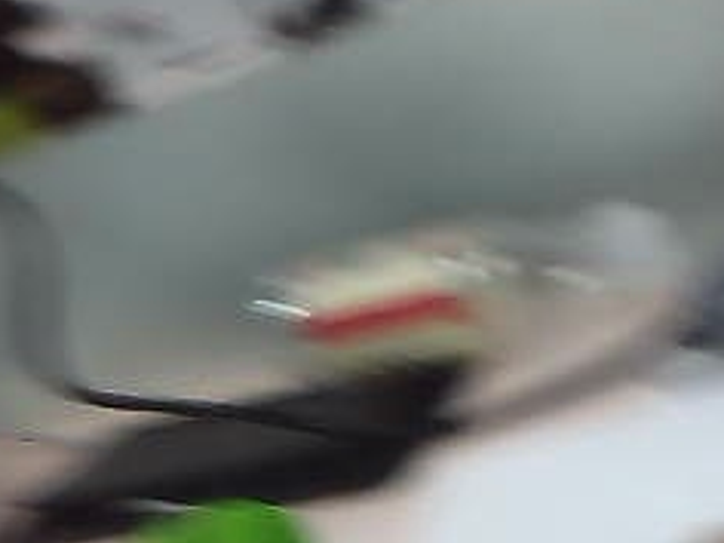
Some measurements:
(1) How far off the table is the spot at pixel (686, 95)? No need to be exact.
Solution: 82 millimetres
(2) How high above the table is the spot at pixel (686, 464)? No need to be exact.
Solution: 0 millimetres
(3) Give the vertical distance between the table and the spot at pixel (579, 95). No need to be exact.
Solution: 97 millimetres
